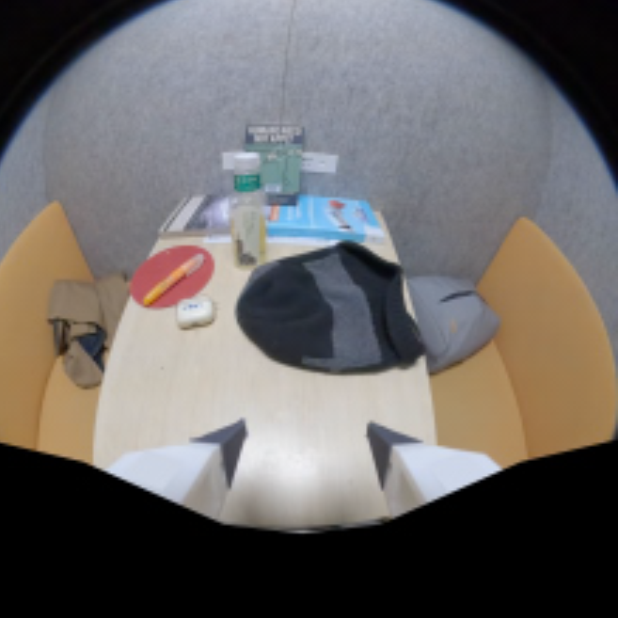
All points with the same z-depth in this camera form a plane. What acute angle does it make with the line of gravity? 48°
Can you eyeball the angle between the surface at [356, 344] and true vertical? 82°
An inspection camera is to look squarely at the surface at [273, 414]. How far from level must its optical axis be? 90°
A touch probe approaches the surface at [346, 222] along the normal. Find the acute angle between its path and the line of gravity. 2°
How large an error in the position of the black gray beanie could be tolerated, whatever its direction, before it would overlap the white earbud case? 4 cm
